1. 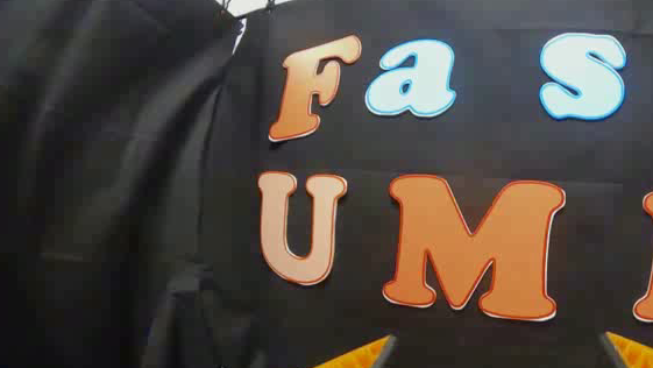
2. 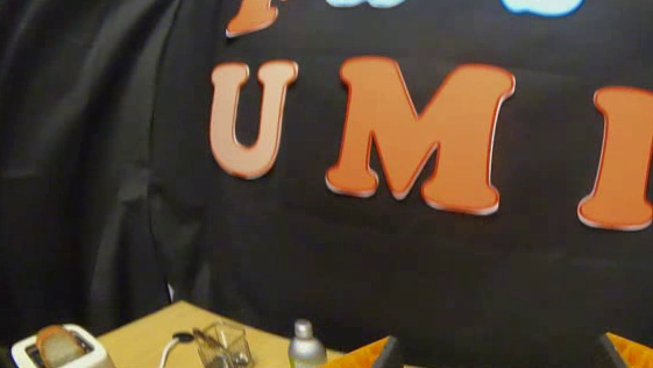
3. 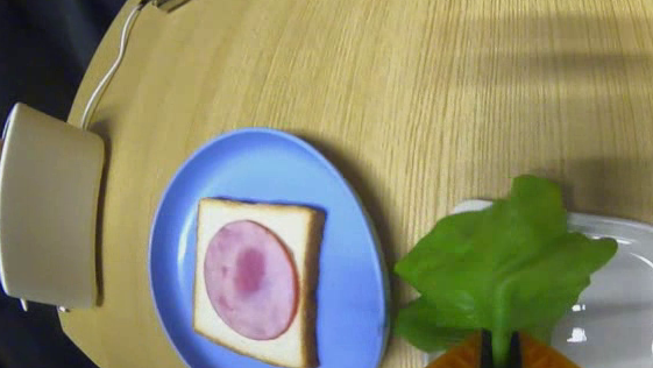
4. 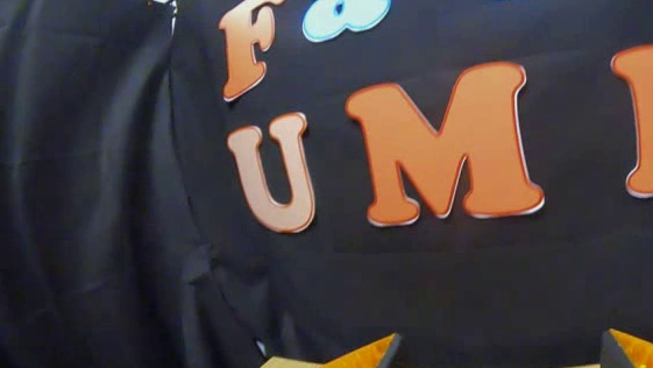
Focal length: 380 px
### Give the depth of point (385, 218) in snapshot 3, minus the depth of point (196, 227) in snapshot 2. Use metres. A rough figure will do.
-1.01 m

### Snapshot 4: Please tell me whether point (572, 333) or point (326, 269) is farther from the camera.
Point (326, 269)

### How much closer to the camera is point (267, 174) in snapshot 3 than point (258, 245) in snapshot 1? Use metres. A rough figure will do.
0.83 m

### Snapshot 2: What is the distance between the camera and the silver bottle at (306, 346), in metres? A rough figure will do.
About 0.56 m

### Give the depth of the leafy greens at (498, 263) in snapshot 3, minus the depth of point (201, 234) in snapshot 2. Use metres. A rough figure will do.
-1.08 m

